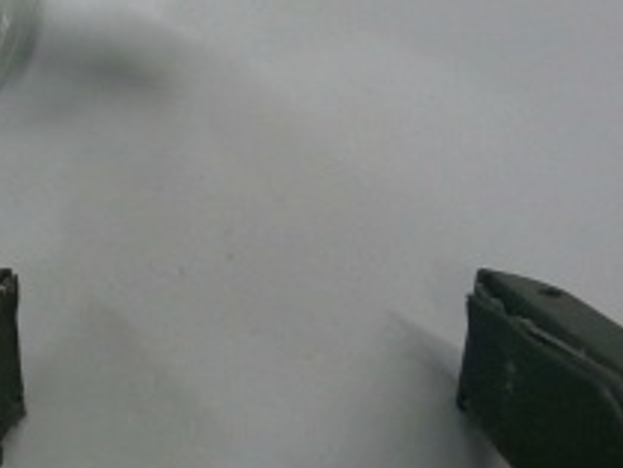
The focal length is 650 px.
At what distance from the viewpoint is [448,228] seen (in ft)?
0.428

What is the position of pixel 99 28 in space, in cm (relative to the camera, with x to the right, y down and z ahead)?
(-4.8, -4.7, 14.5)

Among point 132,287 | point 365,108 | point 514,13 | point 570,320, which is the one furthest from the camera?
point 514,13

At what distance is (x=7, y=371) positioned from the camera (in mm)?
80

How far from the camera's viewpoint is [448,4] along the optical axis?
0.166 metres

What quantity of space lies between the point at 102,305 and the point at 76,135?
3.9 centimetres

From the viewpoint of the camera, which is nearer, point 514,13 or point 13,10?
point 13,10

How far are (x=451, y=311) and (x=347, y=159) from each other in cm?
3.7

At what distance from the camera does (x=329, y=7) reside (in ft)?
0.524

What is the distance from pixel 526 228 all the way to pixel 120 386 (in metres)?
0.082

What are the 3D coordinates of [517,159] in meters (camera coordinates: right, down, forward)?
(0.040, -0.015, 0.142)

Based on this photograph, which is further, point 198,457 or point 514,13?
point 514,13

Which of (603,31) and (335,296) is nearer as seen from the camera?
(335,296)

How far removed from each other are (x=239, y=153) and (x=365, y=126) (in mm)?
27

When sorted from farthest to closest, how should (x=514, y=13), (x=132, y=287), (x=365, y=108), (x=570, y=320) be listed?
(x=514, y=13) > (x=365, y=108) > (x=132, y=287) > (x=570, y=320)

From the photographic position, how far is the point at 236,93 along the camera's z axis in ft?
0.460

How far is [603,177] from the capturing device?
0.143 m

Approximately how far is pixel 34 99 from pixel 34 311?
0.163 ft

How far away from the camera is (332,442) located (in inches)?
4.11

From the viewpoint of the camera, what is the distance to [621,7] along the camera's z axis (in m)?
0.175

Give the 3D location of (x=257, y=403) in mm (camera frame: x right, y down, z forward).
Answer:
(-9, 28, 105)

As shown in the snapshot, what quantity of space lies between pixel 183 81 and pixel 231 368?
66mm

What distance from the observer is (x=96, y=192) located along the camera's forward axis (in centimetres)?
12.1
